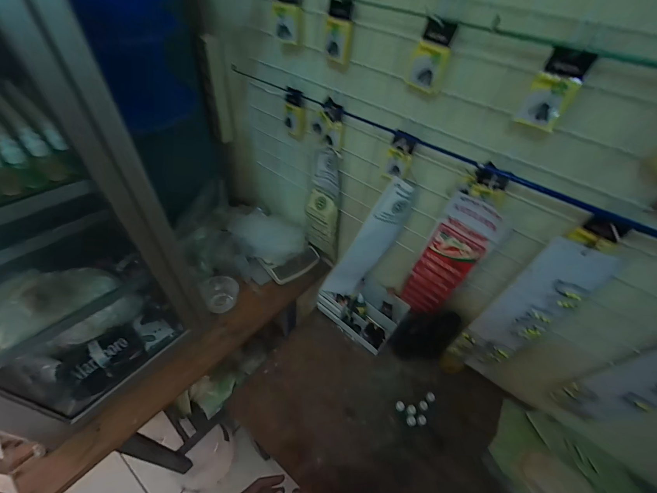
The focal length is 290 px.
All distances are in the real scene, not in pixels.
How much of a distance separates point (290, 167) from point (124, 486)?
1.353 m

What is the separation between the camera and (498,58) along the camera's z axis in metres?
0.397

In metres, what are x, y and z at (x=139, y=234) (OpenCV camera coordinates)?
(-0.301, -0.019, 0.459)

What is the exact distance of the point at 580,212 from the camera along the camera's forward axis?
432mm

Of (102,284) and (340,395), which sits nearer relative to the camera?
(102,284)

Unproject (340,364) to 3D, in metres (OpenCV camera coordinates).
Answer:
(0.031, 0.314, 0.770)

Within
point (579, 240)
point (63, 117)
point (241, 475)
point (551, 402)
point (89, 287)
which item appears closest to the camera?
point (63, 117)

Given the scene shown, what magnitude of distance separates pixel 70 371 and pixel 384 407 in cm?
67.9

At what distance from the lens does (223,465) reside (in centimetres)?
118.8

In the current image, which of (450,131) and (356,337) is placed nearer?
(450,131)

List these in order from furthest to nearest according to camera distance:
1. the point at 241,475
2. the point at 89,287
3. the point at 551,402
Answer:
the point at 241,475, the point at 551,402, the point at 89,287

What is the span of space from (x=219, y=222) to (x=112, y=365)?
42.0 centimetres

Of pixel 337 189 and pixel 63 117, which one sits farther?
pixel 337 189

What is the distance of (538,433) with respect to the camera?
2.251 feet

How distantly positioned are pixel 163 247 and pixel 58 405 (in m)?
0.384

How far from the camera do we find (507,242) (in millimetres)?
528

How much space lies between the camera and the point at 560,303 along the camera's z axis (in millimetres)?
513

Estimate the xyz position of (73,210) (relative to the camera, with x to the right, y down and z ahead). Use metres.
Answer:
(-0.531, -0.075, 0.601)

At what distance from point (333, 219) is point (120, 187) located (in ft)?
1.602

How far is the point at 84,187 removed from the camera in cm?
39.3

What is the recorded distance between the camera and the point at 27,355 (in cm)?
53.1

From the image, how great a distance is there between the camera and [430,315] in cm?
78.4

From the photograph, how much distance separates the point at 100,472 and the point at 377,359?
3.863 feet
